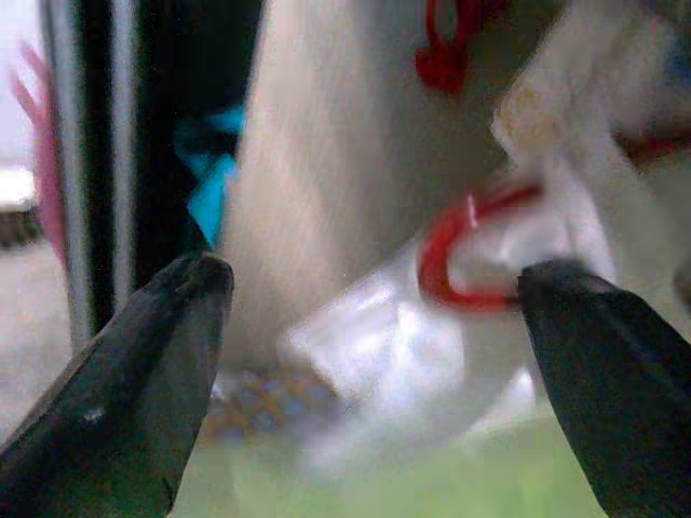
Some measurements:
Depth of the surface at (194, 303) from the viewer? Approximately 7.6 centimetres.
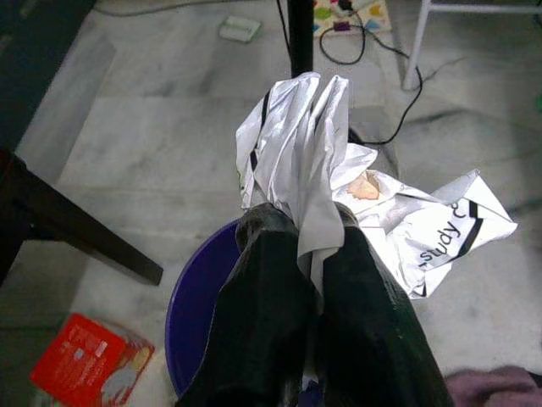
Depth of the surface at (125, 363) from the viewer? Approximately 58.1 centimetres.
